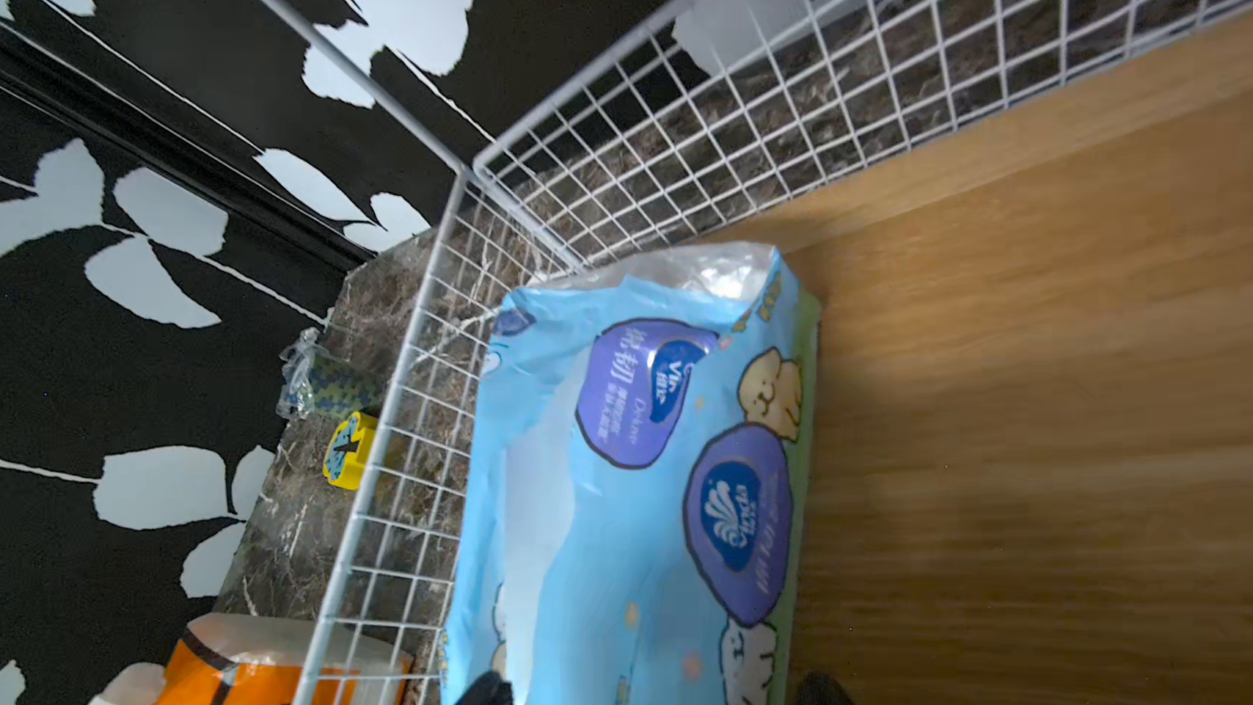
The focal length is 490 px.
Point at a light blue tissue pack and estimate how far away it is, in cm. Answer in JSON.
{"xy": [640, 472], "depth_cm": 12.1}
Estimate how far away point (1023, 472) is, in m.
0.109
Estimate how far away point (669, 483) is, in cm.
10.8
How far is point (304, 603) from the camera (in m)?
0.333
